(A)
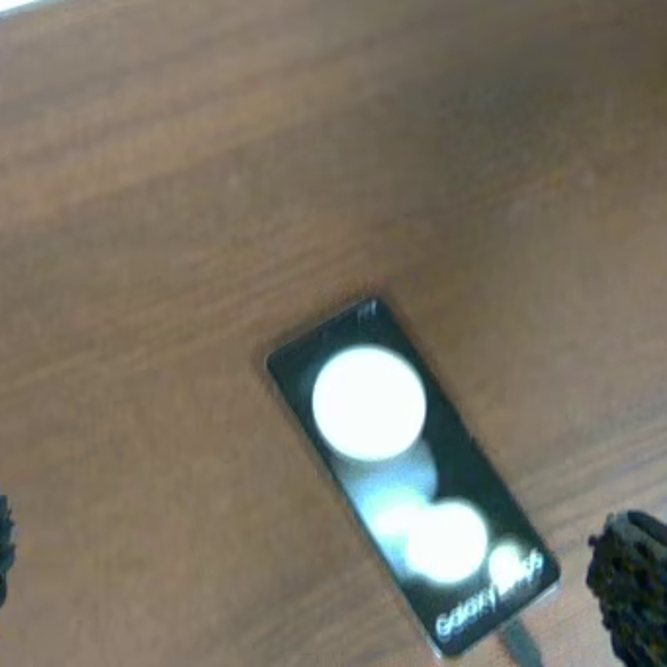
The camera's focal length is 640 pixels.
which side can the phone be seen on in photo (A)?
right
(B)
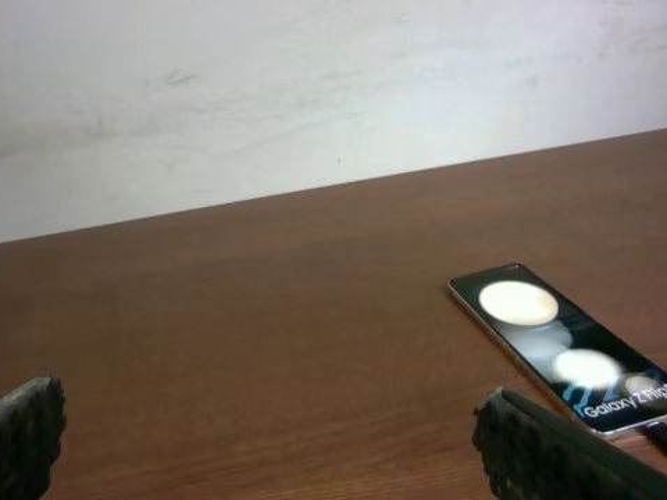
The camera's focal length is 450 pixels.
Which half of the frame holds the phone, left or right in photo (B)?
right
